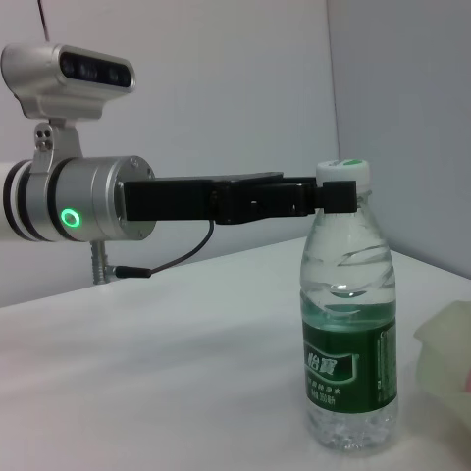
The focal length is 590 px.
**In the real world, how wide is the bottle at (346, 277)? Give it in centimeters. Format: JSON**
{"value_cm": 5.6}

